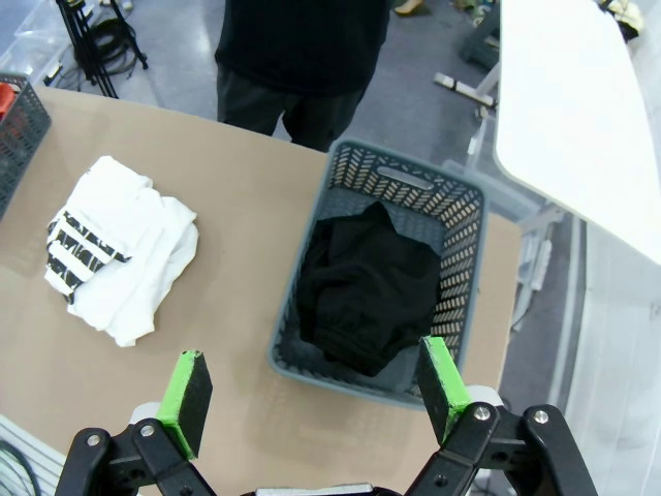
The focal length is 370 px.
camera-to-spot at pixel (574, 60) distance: 81.8cm
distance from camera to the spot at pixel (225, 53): 65.6cm
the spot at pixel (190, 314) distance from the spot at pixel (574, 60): 116.5cm
